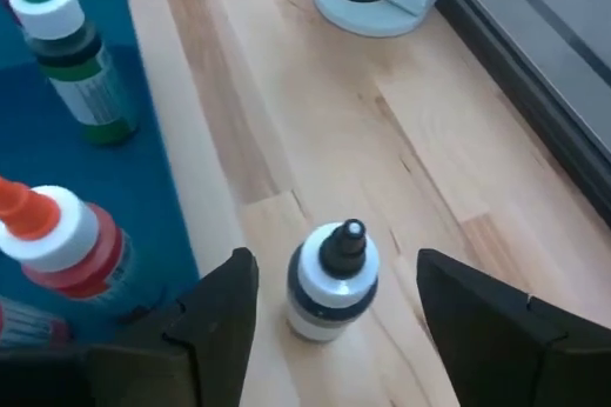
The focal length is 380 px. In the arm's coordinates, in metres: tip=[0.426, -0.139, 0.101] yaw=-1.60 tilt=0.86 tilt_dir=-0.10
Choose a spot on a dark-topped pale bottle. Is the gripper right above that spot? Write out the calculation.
Dark-topped pale bottle: pixel (334, 282)
Going straight down, the gripper lands at: (331, 276)
Offset right in the picture ≈ 0.002 m
Offset up in the picture ≈ -0.001 m
Picture right, in the arm's axes = (cos(yaw), sin(yaw)) = (cos(-1.60), sin(-1.60)) = (-0.029, -1.000)
Picture up, in the arm's axes = (-sin(yaw), cos(yaw)) = (1.000, -0.029)
Move = offset right × picture right + offset up × picture up = 0.002 × (-0.029, -1.000) + (-0.001) × (1.000, -0.029) = (-0.001, -0.002) m
New position = tip + move = (0.426, -0.139) + (-0.001, -0.002) = (0.425, -0.141) m
Length of the move = √((-0.001)² + (-0.002)²) = 0.002 m
Lined up (within 0.02 m)? 0.002 < 0.02, so yes
